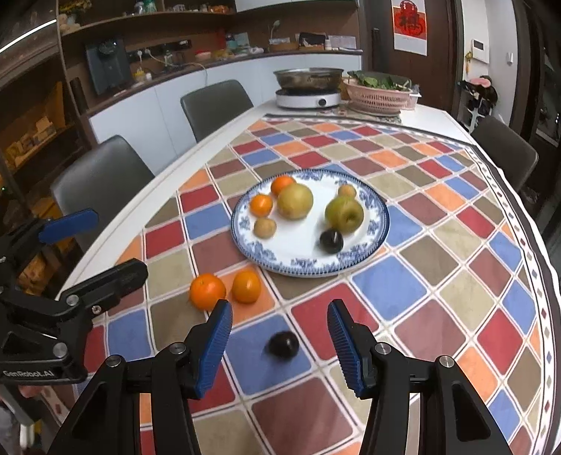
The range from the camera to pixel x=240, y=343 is 7.9 in.
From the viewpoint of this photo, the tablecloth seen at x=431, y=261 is 9.5 in away.
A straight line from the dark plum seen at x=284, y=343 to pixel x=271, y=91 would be 81.8 in long.
